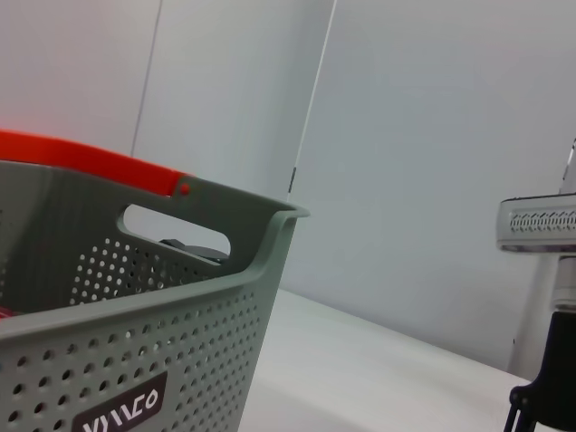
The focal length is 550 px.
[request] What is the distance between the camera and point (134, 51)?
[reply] 21.2 inches
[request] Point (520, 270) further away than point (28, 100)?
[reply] Yes
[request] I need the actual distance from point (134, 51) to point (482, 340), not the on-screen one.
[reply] 24.9 inches
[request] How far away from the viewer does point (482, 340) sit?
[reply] 32.8 inches
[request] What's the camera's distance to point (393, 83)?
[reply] 34.1 inches
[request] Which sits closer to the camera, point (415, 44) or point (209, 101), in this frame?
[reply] Point (209, 101)
